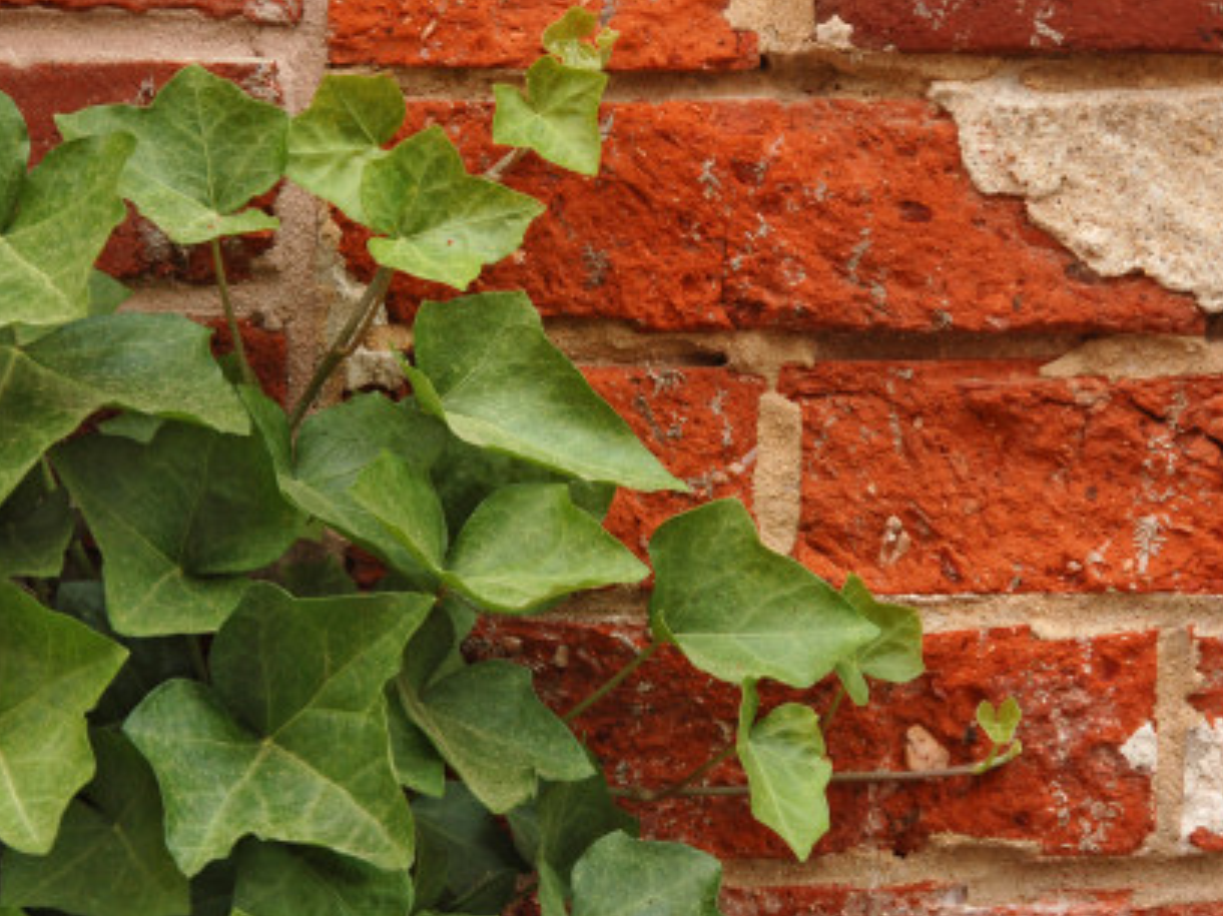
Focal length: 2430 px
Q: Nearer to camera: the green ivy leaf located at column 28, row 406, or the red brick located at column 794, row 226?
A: The green ivy leaf.
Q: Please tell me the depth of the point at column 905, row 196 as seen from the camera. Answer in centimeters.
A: 58.0 centimeters.
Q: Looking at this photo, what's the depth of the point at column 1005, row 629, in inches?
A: 23.1 inches.
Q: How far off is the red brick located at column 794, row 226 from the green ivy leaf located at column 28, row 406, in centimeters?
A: 19.4 centimeters.
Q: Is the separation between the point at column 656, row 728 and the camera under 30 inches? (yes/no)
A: Yes.
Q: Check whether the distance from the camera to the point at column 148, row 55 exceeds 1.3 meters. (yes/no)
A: No.
